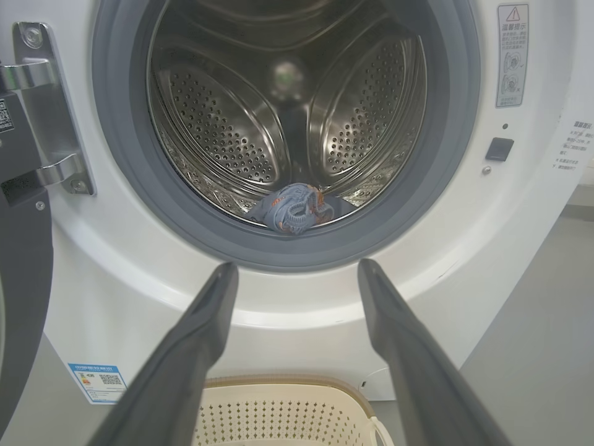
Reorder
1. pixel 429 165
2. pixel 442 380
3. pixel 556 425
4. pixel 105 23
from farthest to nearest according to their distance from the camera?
pixel 556 425, pixel 429 165, pixel 105 23, pixel 442 380

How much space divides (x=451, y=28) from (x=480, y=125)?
92 mm

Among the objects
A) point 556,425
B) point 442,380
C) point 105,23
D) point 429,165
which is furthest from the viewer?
point 556,425

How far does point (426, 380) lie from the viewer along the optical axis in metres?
0.064

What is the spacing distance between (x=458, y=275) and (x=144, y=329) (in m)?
0.373

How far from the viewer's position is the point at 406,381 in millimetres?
68

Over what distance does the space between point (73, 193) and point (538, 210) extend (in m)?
0.461

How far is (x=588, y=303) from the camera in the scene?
2.521 feet

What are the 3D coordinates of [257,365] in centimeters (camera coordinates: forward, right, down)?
(41.9, -5.3, 19.4)

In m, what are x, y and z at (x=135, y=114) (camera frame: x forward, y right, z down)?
(0.258, -0.138, -0.093)

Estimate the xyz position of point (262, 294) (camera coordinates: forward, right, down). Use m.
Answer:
(0.368, -0.041, 0.086)

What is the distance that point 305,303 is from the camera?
38.1cm

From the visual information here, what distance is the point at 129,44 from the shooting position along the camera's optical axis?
221mm

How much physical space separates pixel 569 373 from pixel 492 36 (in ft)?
2.344

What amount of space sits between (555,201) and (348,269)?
0.749ft

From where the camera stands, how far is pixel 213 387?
0.393 m

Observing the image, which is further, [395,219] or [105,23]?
[395,219]

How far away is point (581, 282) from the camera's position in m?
0.839

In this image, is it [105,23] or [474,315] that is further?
[474,315]

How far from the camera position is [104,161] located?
270 mm

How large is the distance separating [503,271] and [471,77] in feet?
0.762

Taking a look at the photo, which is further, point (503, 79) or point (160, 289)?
point (160, 289)

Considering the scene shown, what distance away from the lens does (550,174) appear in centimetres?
28.3
